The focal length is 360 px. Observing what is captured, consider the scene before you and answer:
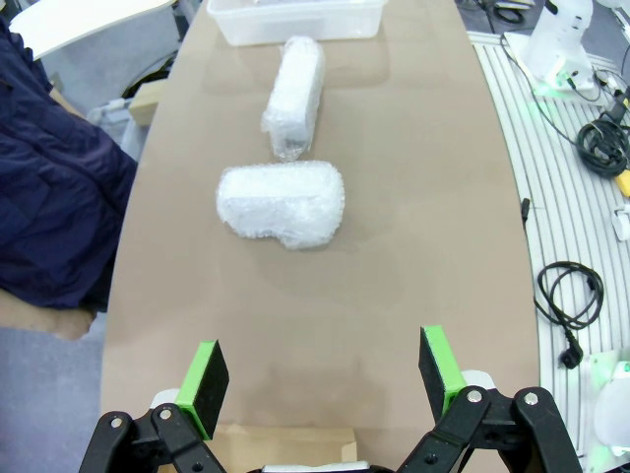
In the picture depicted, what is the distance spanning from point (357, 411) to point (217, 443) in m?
0.180

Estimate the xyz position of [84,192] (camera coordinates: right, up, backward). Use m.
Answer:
(-0.414, 0.087, -0.535)

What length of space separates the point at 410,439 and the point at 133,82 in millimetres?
2315

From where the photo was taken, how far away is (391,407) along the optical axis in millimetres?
390

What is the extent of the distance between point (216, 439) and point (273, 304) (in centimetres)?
19.1

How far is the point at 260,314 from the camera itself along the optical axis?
441mm

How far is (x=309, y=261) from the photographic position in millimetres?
461

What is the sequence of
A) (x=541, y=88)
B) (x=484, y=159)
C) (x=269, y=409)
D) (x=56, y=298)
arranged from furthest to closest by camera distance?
(x=541, y=88), (x=56, y=298), (x=484, y=159), (x=269, y=409)

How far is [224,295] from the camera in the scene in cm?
45.4

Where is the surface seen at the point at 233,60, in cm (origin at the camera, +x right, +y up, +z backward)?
(-16.1, 34.3, -60.7)

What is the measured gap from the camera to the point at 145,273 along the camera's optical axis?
47.2cm

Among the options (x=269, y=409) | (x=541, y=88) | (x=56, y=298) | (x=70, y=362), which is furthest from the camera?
(x=70, y=362)

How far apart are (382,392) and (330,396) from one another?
6.2 centimetres

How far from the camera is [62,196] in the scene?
1.628 ft

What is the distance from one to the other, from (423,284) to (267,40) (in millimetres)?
518

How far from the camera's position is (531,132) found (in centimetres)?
66.6

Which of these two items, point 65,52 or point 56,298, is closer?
point 56,298

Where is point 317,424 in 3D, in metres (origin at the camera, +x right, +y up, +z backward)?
(-0.001, -0.217, -0.390)

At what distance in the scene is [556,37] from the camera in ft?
1.920

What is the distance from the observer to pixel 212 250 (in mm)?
477

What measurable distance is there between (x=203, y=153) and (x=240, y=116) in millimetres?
87

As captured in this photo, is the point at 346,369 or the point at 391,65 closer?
the point at 346,369

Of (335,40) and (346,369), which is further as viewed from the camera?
(335,40)
